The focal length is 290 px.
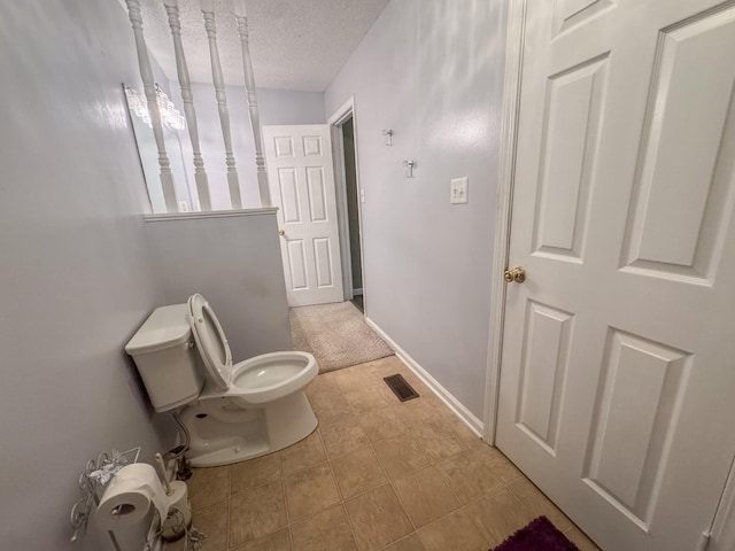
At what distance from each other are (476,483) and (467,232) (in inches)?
43.7

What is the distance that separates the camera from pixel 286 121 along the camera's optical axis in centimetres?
323

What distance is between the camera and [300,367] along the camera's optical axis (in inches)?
64.6

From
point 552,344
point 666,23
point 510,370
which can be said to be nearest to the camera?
point 666,23

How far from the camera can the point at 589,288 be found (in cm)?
92

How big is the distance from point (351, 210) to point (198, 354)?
2657 mm

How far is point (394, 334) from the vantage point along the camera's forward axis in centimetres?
238

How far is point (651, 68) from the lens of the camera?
72 cm

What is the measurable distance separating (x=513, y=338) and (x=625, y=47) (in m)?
0.97

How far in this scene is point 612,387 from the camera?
35.6 inches

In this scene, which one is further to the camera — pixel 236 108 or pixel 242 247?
pixel 236 108

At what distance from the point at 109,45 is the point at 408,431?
237 centimetres

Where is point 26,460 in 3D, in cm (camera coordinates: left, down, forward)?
(69, 38, 60)

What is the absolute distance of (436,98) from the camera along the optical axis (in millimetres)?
1479

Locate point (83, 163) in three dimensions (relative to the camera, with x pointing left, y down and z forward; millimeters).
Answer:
(947, -373, 979)

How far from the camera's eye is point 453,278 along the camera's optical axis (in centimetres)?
155

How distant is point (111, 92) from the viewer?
1.30 meters

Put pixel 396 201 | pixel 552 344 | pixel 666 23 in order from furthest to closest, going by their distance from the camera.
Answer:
1. pixel 396 201
2. pixel 552 344
3. pixel 666 23

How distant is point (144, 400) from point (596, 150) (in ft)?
5.98

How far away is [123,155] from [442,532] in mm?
2042

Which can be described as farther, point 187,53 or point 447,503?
point 187,53

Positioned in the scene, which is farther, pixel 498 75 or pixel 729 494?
pixel 498 75

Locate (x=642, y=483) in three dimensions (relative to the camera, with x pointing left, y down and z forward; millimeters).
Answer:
(-804, 609, 860)
